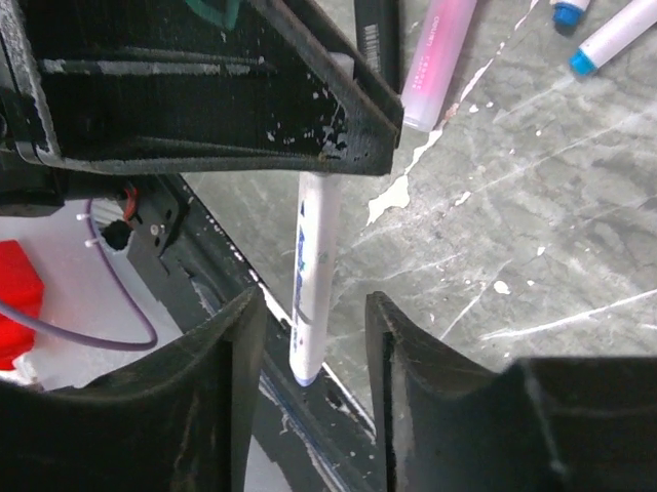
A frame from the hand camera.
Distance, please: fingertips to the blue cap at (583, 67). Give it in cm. Around 15.9 cm to the blue cap at (583, 67).
